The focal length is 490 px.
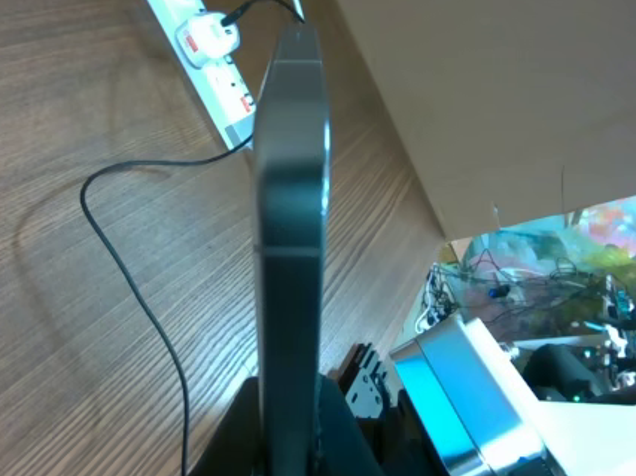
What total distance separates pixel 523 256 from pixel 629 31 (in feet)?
6.257

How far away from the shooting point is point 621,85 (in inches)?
28.47

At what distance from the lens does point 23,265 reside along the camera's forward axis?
0.365 meters

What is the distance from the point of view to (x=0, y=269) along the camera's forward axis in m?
0.352

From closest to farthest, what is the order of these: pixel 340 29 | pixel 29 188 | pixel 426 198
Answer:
pixel 29 188 < pixel 340 29 < pixel 426 198

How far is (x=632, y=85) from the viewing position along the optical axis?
717 millimetres

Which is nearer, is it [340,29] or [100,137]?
[100,137]

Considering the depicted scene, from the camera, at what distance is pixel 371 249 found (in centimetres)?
76.0

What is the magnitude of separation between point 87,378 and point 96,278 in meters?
0.083

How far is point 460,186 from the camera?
0.916 meters

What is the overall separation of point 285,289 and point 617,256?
2.597m

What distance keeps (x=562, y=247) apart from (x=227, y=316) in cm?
223.3

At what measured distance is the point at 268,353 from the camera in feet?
0.215

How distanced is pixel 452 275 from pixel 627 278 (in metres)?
0.795

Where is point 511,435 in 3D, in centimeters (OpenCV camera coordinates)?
(4.5, 4.6, 11.5)

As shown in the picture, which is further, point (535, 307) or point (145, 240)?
point (535, 307)

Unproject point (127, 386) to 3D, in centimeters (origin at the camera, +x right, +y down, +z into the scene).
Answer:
(-16.6, 12.9, 41.0)

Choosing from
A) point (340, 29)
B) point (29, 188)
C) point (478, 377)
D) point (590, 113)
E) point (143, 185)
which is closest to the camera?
point (478, 377)

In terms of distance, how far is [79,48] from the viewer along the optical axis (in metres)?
0.441

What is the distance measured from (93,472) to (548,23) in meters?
0.805

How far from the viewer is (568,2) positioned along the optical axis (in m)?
0.701

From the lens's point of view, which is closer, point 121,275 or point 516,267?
point 121,275

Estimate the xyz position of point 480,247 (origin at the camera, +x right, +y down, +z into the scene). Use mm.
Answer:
(840, 50, 2563)
